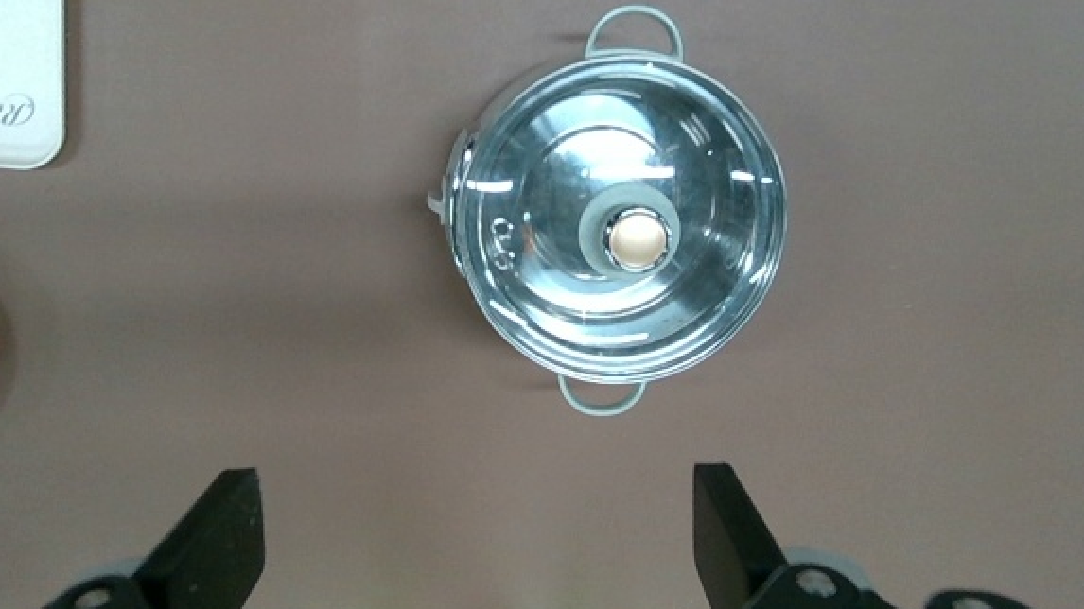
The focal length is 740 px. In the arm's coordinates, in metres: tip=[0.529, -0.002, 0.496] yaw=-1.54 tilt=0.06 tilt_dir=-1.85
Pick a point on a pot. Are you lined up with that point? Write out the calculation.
Pot: at (608, 205)
Where the gripper would land: (475, 226)
Gap right in the picture: about 0.089 m
Gap up in the picture: about 0.019 m
Picture right, in the arm's axes = (cos(yaw), sin(yaw)) = (cos(-1.54), sin(-1.54)) = (0.031, -1.000)
Picture up, in the arm's axes = (-sin(yaw), cos(yaw)) = (1.000, 0.031)
Move = gap right * picture right + gap up * picture up = 0.089 * (0.031, -1.000) + 0.019 * (1.000, 0.031) = (0.022, -0.088) m
Goal = tip + move = (0.529, -0.002) + (0.022, -0.088) = (0.551, -0.090) m
Length of the move = sqrt(0.022^2 + (-0.088)^2) = 0.091 m
Lined up (within 0.02 m)? 0.091 >= 0.02, so no
